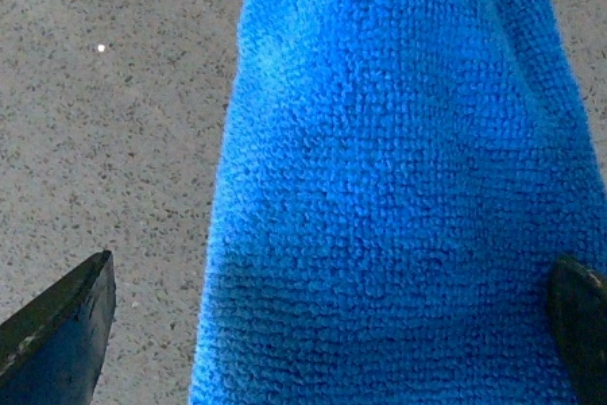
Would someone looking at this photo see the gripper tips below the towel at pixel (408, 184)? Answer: Yes.
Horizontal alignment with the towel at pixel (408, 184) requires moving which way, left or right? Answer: For the towel at pixel (408, 184), it's right.
